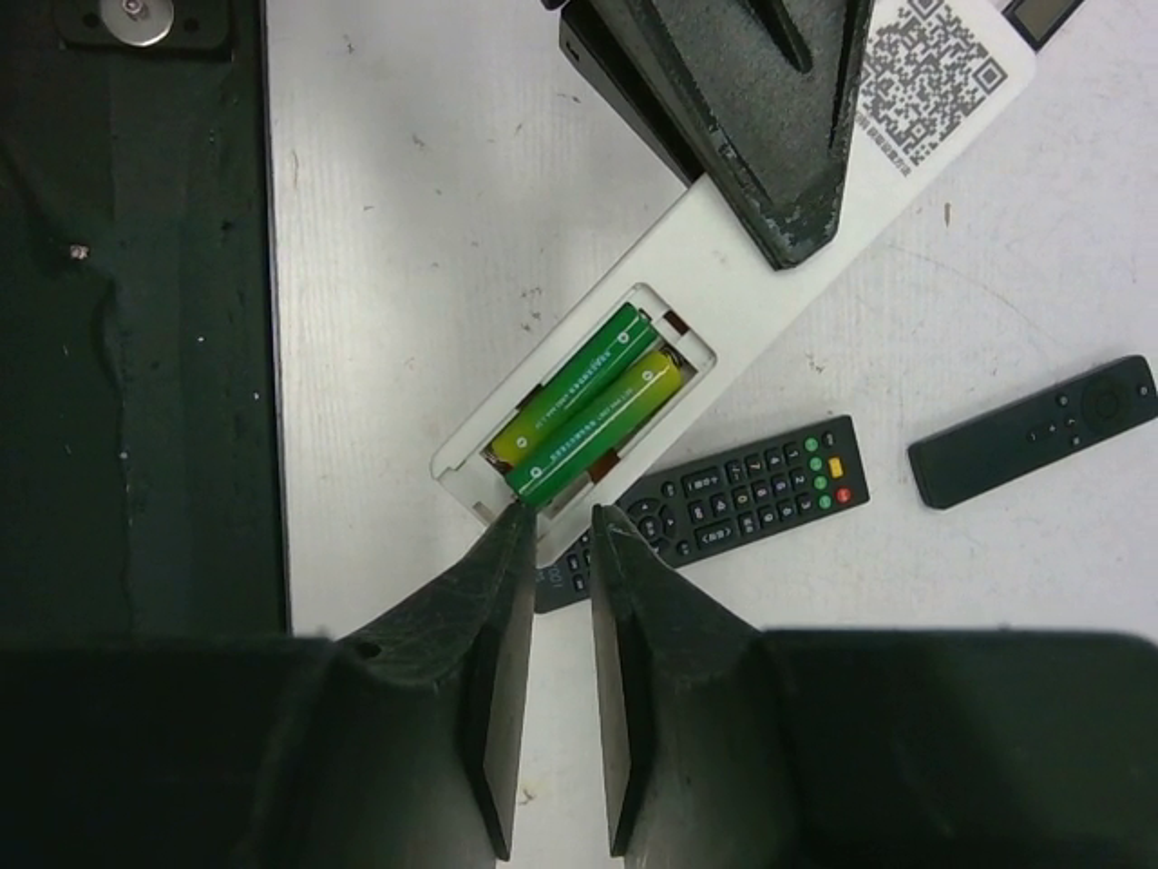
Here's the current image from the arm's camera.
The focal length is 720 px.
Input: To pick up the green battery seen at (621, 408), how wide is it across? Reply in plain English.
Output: The real-world width of the green battery seen at (621, 408) is close to 1 cm.
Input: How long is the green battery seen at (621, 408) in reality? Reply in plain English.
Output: Along its longest axis, the green battery seen at (621, 408) measures 4 cm.
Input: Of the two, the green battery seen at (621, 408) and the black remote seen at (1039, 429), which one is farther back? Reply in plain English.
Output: Between the green battery seen at (621, 408) and the black remote seen at (1039, 429), the greater distance from the camera belongs to the black remote.
